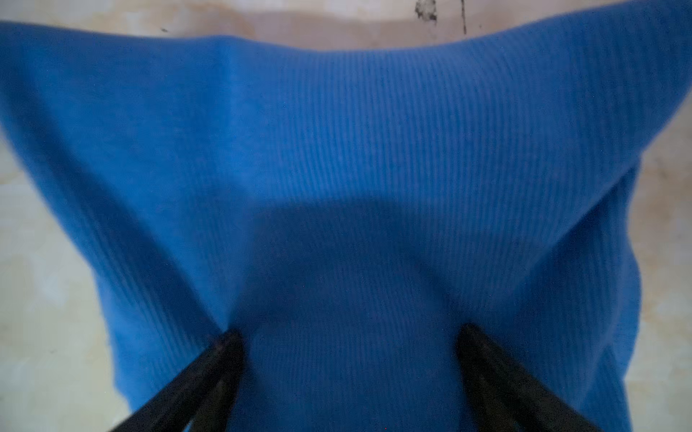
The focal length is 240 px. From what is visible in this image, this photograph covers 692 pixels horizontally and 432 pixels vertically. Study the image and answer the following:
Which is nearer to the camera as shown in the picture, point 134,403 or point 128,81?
point 128,81

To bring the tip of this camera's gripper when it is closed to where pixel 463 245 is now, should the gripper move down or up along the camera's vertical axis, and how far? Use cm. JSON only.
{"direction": "up", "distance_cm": 3.9}

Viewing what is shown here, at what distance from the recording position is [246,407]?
9.2cm

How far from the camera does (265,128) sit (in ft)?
0.260

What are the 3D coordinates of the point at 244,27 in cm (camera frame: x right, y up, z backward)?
(-4.5, 7.4, -10.5)

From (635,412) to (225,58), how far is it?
0.674 feet

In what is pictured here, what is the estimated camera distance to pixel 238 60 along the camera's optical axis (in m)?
0.080

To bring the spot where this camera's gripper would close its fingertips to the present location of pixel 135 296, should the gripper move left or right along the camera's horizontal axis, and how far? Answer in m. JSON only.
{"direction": "left", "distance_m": 0.072}

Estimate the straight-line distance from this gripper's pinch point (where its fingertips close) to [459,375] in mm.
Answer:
45

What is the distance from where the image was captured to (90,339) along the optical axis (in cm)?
11.2

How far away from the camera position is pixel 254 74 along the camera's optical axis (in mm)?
80

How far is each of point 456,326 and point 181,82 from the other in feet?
0.417

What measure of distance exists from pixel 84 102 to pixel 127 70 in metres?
0.014

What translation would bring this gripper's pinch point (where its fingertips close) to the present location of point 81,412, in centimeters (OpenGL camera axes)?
(-12.4, -3.7, -1.8)

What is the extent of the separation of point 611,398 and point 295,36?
181mm

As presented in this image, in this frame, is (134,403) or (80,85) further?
(134,403)

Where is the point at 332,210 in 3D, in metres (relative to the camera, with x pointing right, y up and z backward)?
(-0.006, 0.000, -0.087)

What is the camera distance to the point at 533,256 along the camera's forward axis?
8.3 cm

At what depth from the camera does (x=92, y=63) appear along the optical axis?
7.1 cm

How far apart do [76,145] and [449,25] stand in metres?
0.138

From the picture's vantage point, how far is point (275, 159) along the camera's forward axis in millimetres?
81

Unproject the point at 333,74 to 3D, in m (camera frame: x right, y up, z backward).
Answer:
(-0.005, 0.042, -0.080)

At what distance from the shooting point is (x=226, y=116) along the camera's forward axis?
0.267ft
